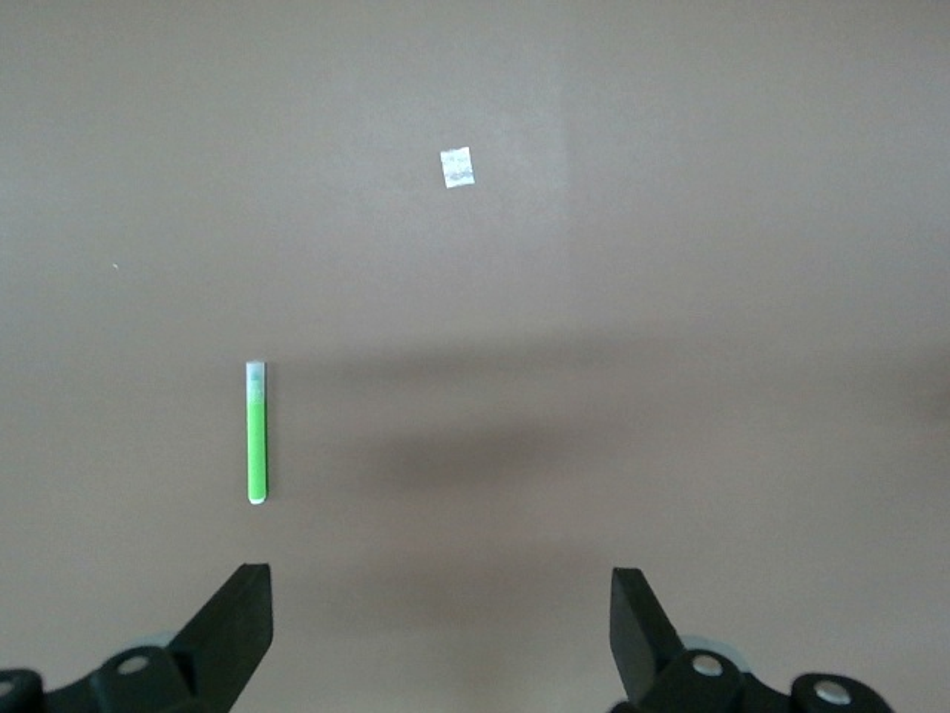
How far must the jaws travel forward to reach the level of the small pale scrap near column 456, row 159?
(1) 22 cm
(2) 14 cm
(3) 33 cm
Answer: (3) 33 cm
In the gripper frame, how far must I translate up or down so I'm aligned with the small pale scrap near column 456, row 159?
(1) up by 20 cm
(2) down by 20 cm
Answer: (1) up by 20 cm
